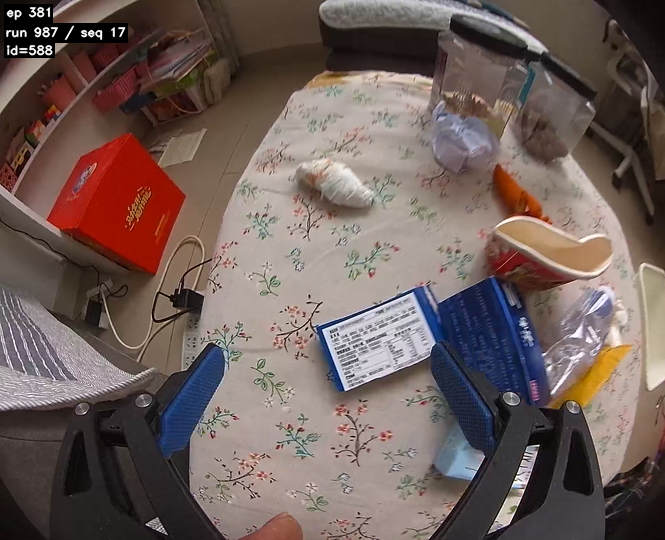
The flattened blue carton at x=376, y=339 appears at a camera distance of 192 mm.
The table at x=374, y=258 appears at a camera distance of 234 mm.
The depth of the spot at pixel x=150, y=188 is 503 mm.
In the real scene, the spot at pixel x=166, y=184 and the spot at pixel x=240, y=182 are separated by 434 mm, point to point.
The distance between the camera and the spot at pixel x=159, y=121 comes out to 840 mm.
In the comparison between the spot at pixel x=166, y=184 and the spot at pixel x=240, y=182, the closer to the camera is the spot at pixel x=240, y=182.
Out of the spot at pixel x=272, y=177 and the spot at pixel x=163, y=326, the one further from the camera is the spot at pixel x=163, y=326.
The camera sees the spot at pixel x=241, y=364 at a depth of 215 mm.
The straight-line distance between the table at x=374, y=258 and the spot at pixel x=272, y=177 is 155 mm.
